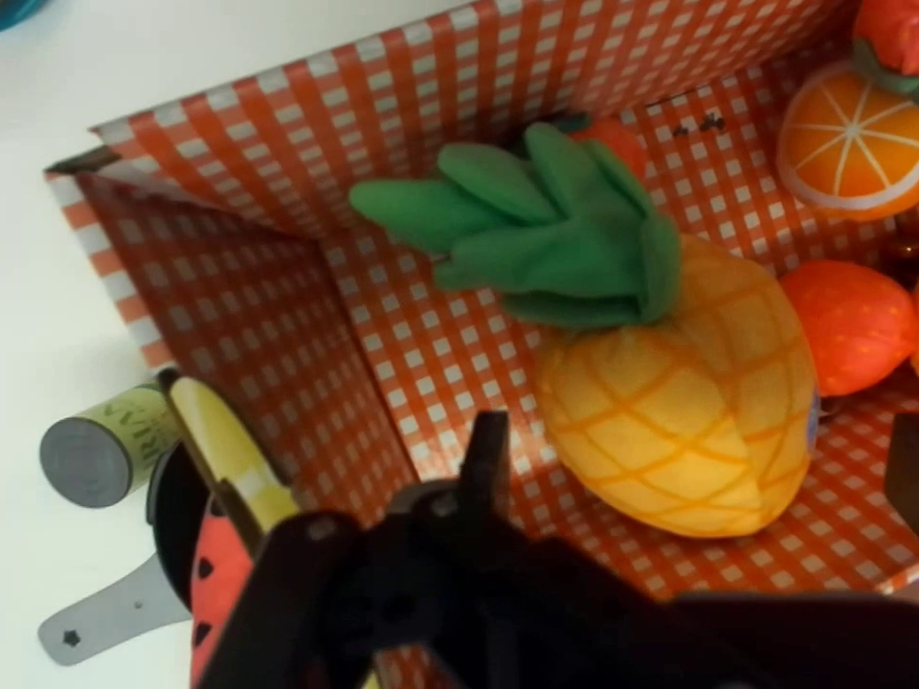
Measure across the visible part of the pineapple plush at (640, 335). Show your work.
Real size ≈ 13.1 cm
Edge pixels: (486, 146), (782, 511)
Size in pixels = √((782 - 486)² + (511 - 146)²) = 470 px
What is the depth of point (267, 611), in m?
0.091
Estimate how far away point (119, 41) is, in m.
0.316
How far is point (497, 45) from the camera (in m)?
0.166
